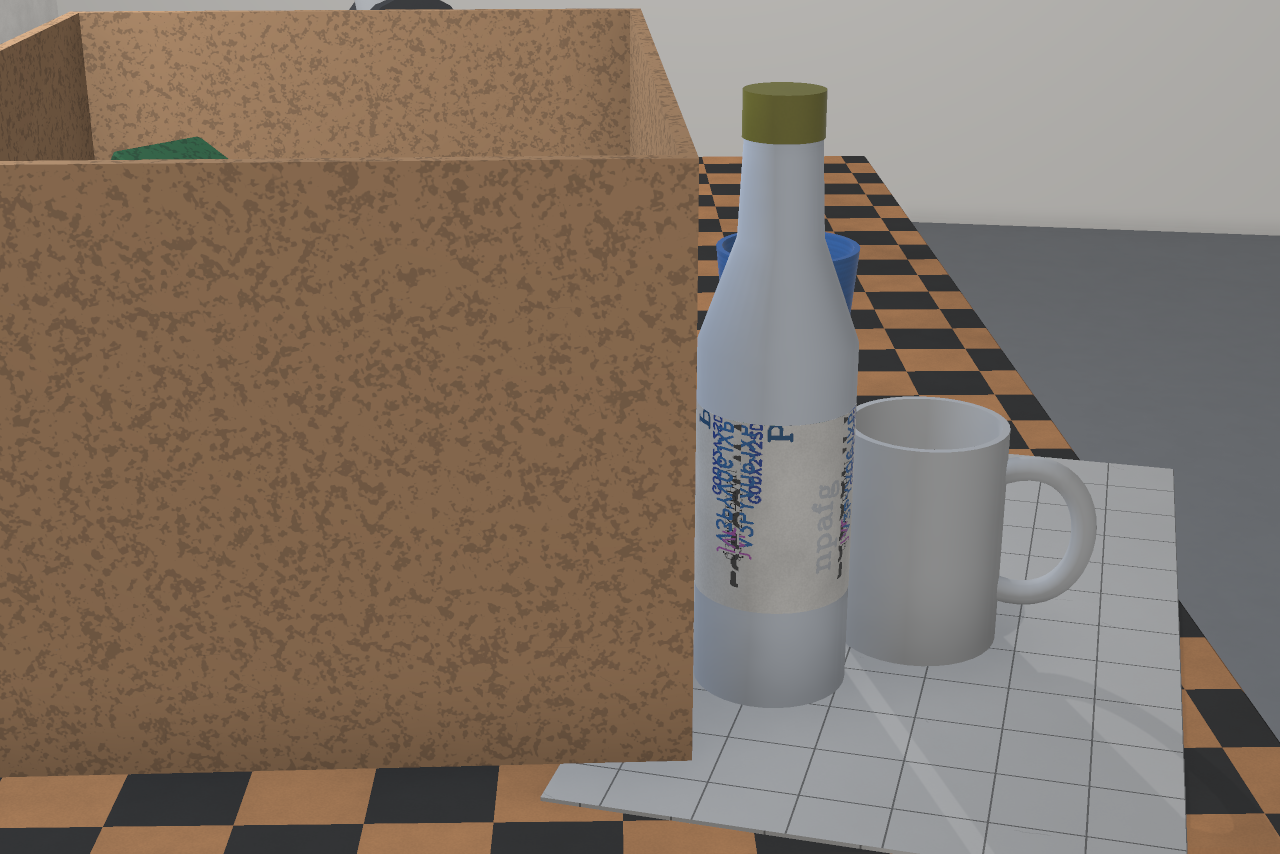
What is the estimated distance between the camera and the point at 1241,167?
3.943 m

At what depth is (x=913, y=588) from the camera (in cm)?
69.4

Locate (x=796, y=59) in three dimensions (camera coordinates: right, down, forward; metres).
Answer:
(0.358, -0.841, 4.020)

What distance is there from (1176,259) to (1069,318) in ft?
1.820

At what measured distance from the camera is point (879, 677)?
0.696m

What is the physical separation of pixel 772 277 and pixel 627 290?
0.238ft

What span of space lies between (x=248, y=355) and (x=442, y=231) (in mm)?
77

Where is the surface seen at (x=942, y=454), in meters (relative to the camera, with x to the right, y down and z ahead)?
(0.116, 0.011, 0.673)

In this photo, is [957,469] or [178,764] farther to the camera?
[957,469]

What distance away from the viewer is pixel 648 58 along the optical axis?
765 mm

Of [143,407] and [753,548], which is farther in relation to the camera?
[753,548]

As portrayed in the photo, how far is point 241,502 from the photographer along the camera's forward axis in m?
0.594

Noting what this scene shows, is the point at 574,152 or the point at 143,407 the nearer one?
the point at 143,407

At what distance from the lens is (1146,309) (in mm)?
3421

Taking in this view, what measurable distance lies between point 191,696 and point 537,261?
0.200 m

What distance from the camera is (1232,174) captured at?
3.951m

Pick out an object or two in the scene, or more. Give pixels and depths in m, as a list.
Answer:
- mug [943,530]: 0.684 m

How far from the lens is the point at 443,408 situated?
586 millimetres
